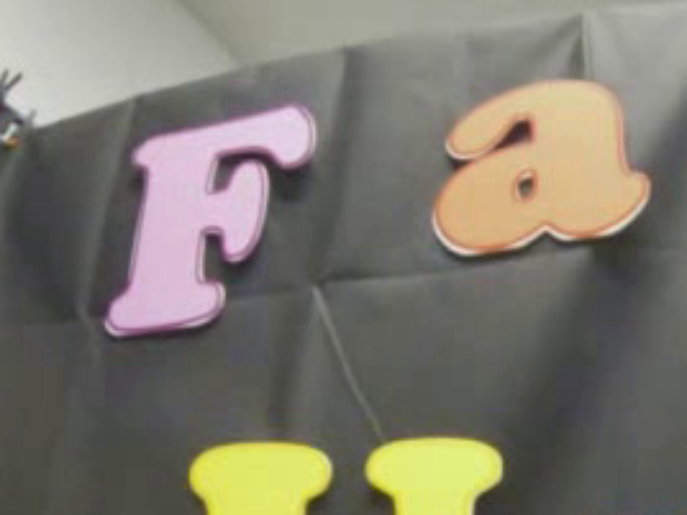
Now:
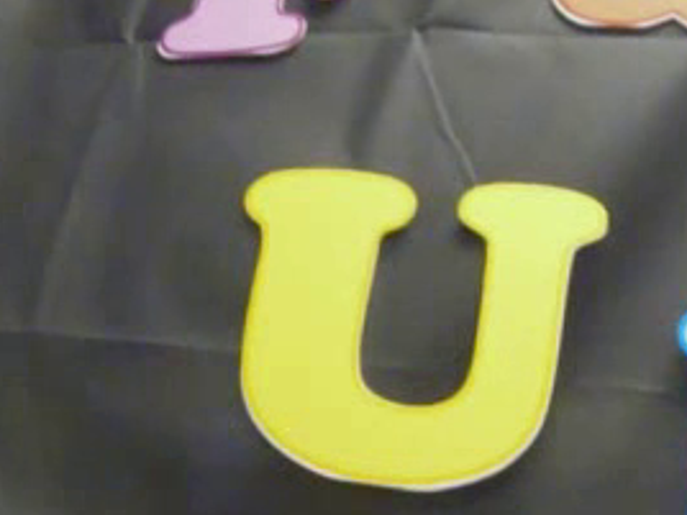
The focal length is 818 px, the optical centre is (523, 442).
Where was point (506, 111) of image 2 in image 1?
[403, 359]
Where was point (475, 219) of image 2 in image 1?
[382, 479]
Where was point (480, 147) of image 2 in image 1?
[383, 401]
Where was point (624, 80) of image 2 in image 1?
[508, 306]
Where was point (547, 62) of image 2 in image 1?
[436, 300]
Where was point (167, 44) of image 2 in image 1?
[112, 320]
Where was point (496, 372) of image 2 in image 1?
out of view
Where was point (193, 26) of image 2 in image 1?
[130, 301]
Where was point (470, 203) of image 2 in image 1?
[376, 464]
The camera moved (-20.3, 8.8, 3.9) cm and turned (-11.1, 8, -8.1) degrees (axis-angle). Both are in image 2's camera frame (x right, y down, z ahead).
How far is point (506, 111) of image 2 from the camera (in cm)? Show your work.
Same point in image 1: (403, 359)
Lens distortion: too large to triangulate
Estimated depth: about 77.1 cm
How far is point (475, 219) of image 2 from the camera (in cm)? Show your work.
Same point in image 1: (382, 479)
Lens distortion: too large to triangulate
Estimated depth: about 75.7 cm
